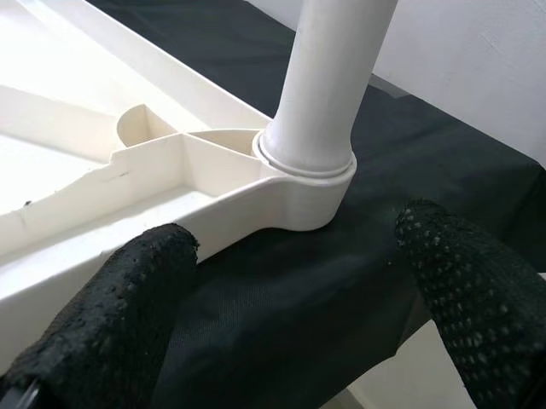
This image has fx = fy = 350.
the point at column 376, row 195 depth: 27.6 cm
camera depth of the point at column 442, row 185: 30.6 cm
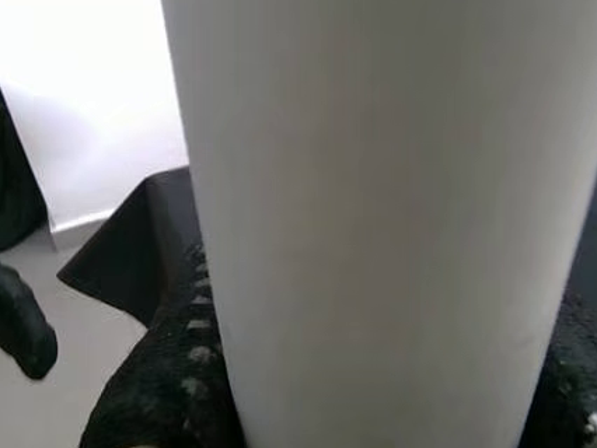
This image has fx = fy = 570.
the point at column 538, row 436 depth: 6.2 cm
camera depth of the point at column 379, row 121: 4.5 cm
